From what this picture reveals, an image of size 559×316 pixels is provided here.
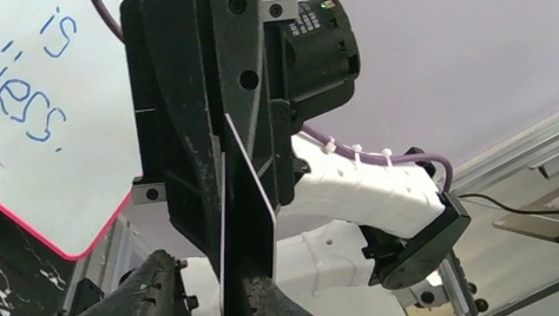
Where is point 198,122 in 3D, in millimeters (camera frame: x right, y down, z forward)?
(-31, -14, 195)

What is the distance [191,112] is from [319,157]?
9.03 inches

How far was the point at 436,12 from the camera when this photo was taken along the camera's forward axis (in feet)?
2.36

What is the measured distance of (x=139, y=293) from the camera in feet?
0.33

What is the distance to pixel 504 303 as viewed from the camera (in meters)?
3.08

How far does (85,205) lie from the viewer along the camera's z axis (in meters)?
0.57

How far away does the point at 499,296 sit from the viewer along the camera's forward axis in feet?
10.23

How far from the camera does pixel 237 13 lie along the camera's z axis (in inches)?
8.39

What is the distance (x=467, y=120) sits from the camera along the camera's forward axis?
2.659 feet

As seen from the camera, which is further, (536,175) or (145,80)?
(536,175)

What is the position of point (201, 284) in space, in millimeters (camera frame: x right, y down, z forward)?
(-80, 128, 503)

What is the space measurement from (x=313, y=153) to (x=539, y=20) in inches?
19.66

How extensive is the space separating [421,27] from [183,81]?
587 millimetres

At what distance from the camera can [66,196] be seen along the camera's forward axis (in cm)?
55.0

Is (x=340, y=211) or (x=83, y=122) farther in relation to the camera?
(x=83, y=122)

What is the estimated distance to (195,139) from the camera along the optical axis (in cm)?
19.3

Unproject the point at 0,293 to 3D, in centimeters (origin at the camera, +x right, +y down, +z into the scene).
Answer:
(-27.9, 13.4, 46.8)

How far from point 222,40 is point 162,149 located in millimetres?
55

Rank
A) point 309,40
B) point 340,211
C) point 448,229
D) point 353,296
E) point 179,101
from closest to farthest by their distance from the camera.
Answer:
point 179,101 < point 309,40 < point 340,211 < point 448,229 < point 353,296

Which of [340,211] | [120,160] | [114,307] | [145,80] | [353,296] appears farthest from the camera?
[353,296]

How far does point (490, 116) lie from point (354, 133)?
0.672 feet

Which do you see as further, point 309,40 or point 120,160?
point 120,160

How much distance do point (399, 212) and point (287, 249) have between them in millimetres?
122
